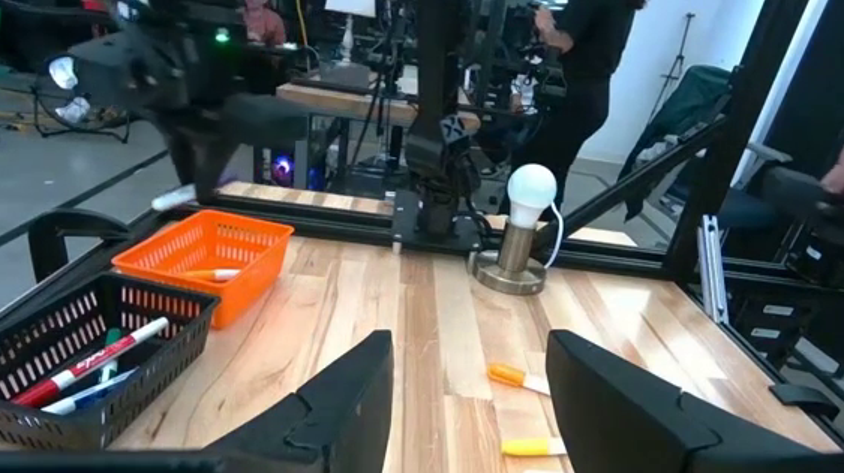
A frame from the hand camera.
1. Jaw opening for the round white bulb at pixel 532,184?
Looks like 53 millimetres.
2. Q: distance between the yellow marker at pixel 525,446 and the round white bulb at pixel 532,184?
About 312 millimetres apart.
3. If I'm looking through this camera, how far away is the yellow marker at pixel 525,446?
Roughly 373 millimetres.
